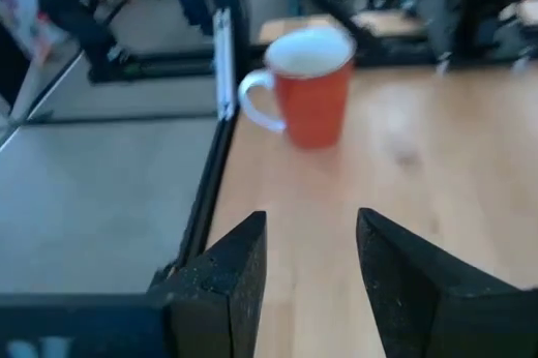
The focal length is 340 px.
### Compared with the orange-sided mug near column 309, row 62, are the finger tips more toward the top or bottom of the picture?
The finger tips are closer to the bottom edge than the orange-sided mug near column 309, row 62.

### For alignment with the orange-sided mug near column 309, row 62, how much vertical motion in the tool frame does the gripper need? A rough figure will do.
It's 39 millimetres up.

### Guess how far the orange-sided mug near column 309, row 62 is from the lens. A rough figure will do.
It's roughly 348 millimetres from the lens.

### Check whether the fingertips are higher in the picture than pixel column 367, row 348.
Yes.

